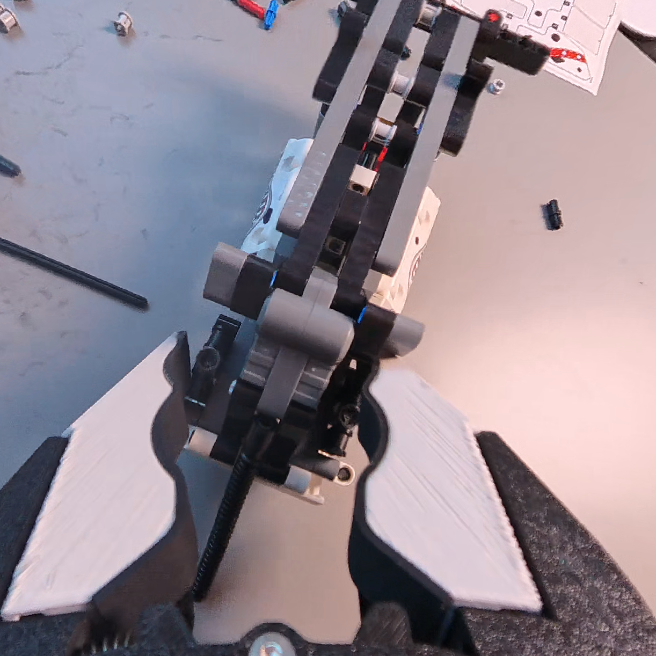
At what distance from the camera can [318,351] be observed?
111 millimetres

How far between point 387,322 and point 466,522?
57mm

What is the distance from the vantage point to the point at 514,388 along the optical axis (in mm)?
219

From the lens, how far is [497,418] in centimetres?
21.1

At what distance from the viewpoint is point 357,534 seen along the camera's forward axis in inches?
2.82

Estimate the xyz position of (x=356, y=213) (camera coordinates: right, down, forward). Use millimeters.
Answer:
(8, -33, 134)

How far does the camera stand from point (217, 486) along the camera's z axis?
0.553 ft

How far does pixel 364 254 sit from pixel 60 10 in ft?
0.767

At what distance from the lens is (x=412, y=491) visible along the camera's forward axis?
78mm

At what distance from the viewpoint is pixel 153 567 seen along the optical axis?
0.060 metres

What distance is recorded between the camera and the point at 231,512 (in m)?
0.127

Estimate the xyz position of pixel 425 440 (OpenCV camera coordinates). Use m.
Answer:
(0.020, 0.024, 0.092)

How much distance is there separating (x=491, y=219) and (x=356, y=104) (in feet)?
0.427

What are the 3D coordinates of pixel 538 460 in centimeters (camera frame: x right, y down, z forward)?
(9.7, 6.3, 20.9)

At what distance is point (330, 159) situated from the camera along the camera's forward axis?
138 mm
